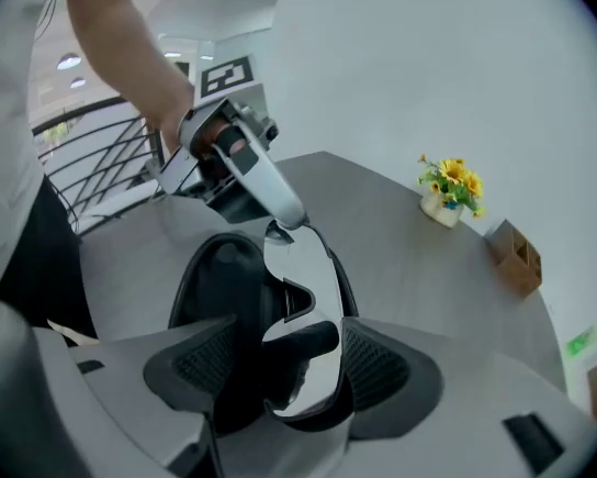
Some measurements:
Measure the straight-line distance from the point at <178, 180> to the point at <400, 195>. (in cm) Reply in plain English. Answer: approx 57.1 centimeters
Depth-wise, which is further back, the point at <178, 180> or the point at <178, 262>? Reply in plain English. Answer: My answer is the point at <178, 262>.
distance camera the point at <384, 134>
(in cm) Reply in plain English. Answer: The point at <384, 134> sits about 51.3 centimeters away.
